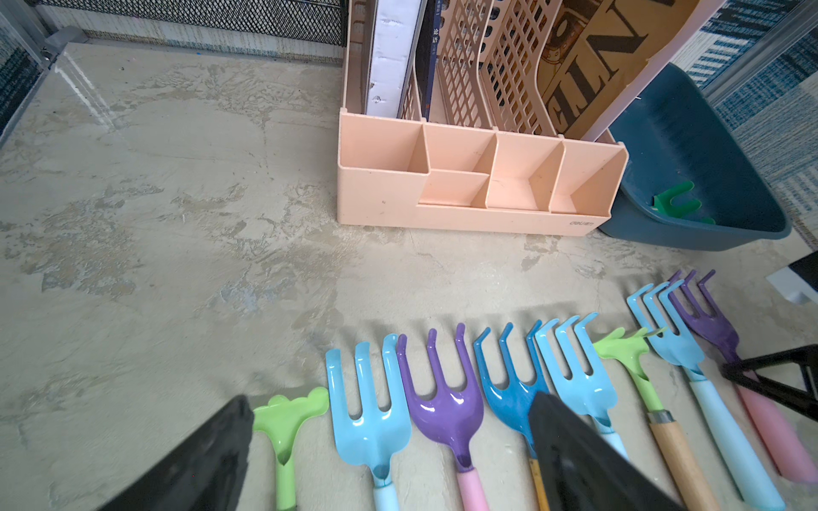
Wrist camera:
(1) Determine the axial distance between the fingertips and the pale wooden handle at [686, 471]. [inches]
Solution: roughly 3.3 in
(2) left shift needed to align gripper with the pale wooden handle at [686, 471]? Write 1 for yes and 0 for no.
Solution: 0
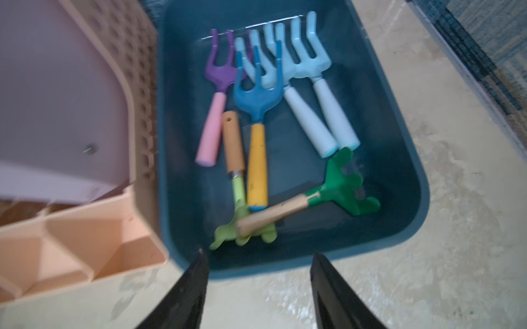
(3) Determine the axial distance between the fingertips and the pink handle at [211, 134]. [inches]
Solution: roughly 7.0 in
(4) left shift needed to align gripper with the pink handle at [211, 134]? Write 1 for yes and 0 for no.
Solution: 1
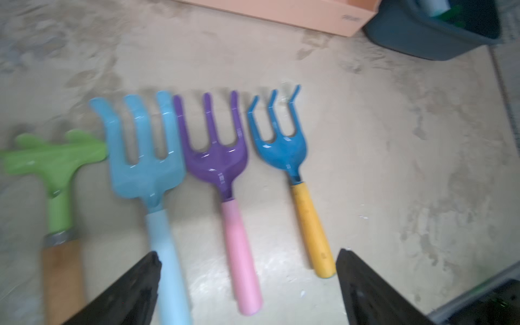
(5) Determine the axial distance between the fingertips and the wooden handle at [64, 291]. [inches]
Solution: roughly 0.6 in
(6) left shift needed to align gripper with the wooden handle at [64, 291]? Write 1 for yes and 0 for no.
Solution: 1
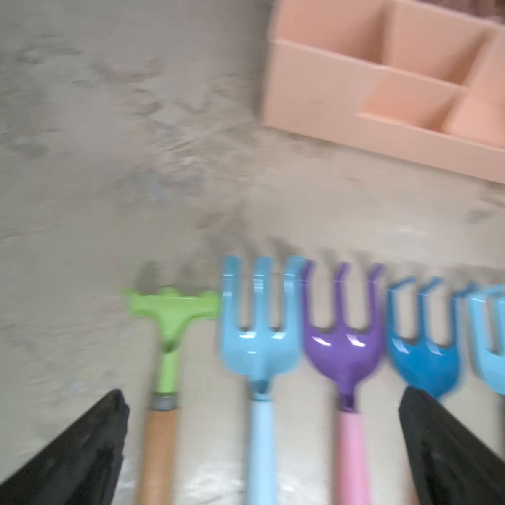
(7) Determine the axial distance between the fingertips and the wooden handle at [161, 423]. [inches]
Solution: roughly 2.3 in
(8) left shift needed to align gripper with the pink handle at [354, 490]? Write 1 for yes and 0 for no.
Solution: 0
